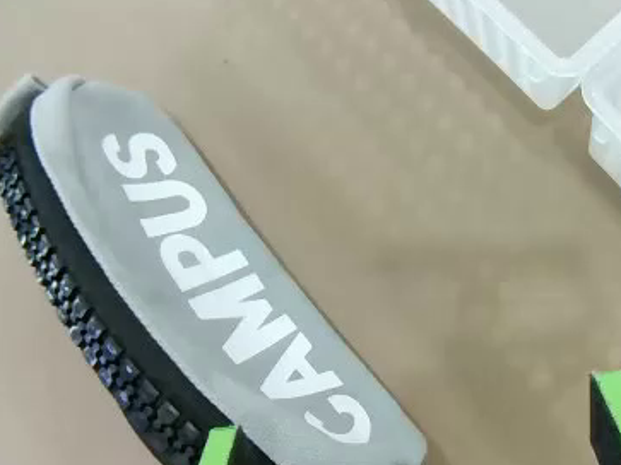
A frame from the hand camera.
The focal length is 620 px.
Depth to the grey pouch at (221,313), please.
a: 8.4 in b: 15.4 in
a: 8.4 in
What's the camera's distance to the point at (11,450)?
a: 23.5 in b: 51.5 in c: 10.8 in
c: 10.8 in
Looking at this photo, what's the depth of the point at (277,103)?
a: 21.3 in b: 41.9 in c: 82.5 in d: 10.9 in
d: 10.9 in
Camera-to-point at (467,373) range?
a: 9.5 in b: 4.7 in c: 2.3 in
a: 9.5 in
